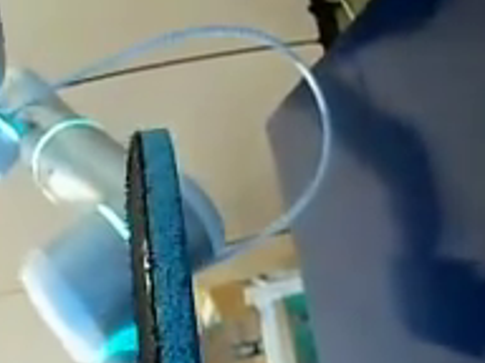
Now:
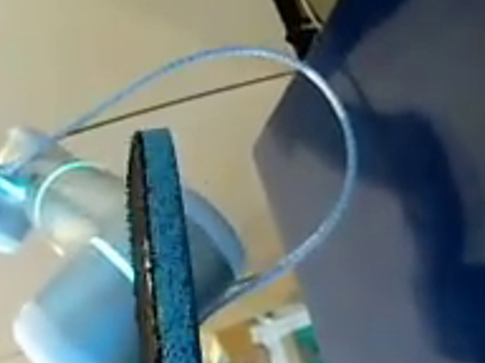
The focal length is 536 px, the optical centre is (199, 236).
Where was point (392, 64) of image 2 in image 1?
[411, 75]
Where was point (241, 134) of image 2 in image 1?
[254, 98]
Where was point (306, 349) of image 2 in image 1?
[296, 315]
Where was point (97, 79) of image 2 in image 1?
[117, 29]
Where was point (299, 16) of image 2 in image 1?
out of view
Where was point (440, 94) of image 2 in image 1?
[452, 113]
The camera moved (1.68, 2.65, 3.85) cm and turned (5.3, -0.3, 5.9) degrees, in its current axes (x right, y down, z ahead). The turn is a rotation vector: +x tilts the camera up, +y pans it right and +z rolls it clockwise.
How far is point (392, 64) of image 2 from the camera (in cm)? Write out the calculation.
In image 1: (411, 75)
Lens distortion: too large to triangulate
Depth ≈ 46.7 cm
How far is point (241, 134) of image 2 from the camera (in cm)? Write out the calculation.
In image 1: (254, 98)
Lens distortion: too large to triangulate
Depth ≈ 224.8 cm
